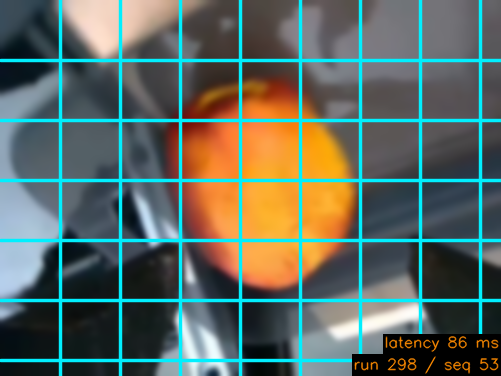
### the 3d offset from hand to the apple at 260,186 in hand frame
1.4 cm to the left / 1.4 cm up / 1.9 cm forward

